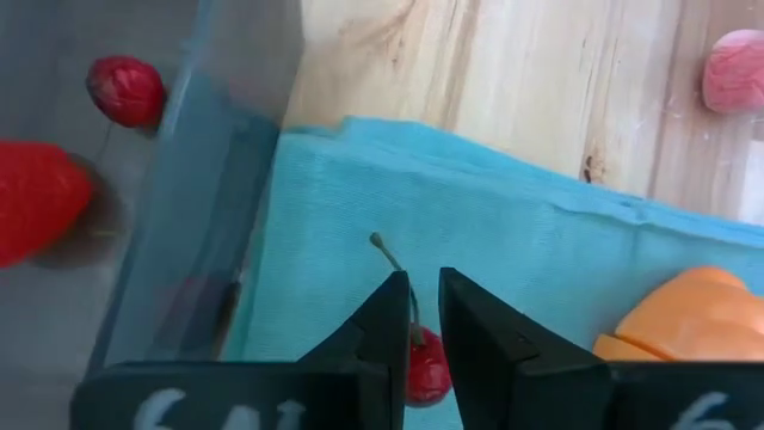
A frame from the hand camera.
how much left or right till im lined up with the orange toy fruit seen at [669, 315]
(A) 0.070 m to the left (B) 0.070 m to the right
B

